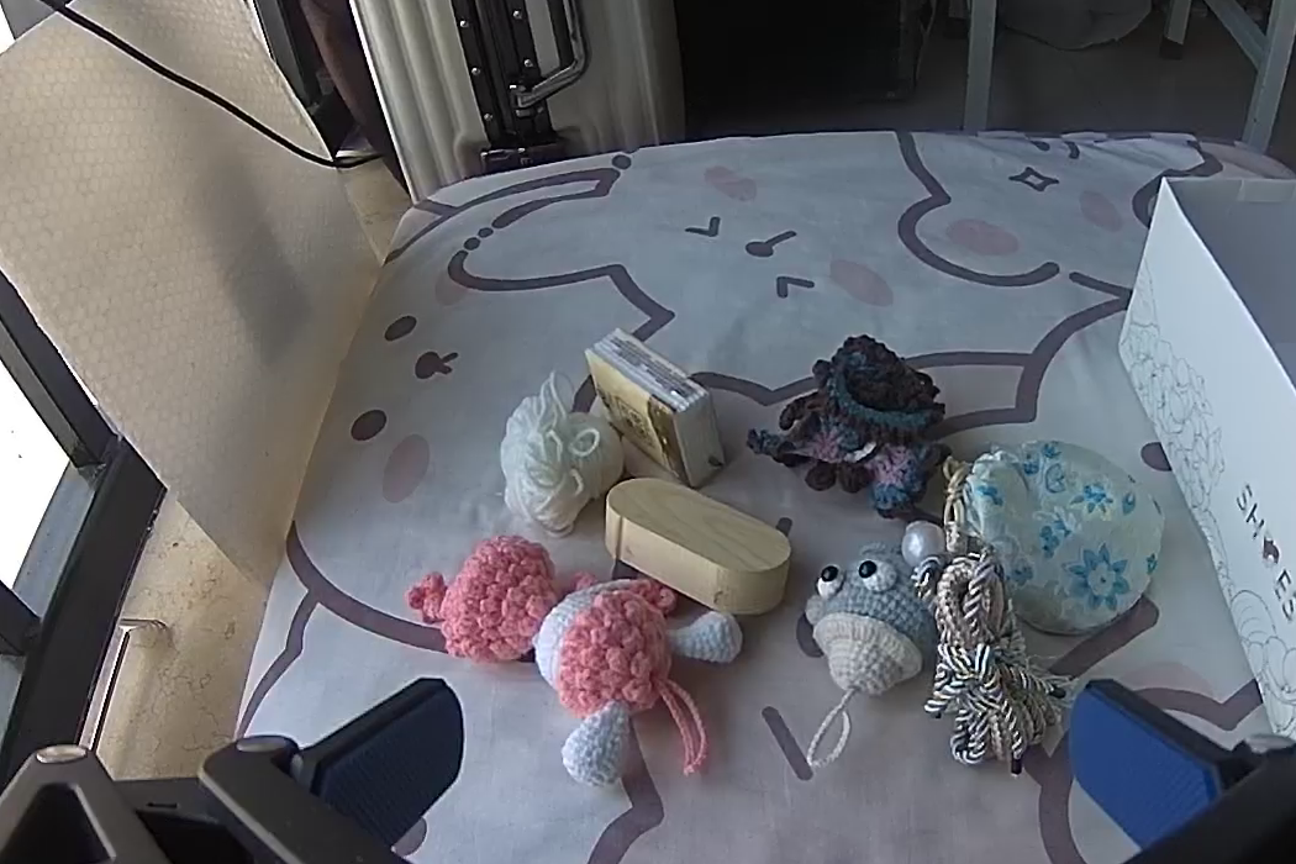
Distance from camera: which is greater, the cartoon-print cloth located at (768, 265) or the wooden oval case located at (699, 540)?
the cartoon-print cloth
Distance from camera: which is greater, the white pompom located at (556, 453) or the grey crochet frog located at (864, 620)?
the white pompom
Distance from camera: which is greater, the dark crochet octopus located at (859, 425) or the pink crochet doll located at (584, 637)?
the dark crochet octopus
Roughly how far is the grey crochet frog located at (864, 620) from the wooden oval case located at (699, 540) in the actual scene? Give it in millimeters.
86 mm
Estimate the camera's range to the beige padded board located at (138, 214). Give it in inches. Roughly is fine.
15 in
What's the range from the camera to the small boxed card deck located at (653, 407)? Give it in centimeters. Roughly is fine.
43 cm
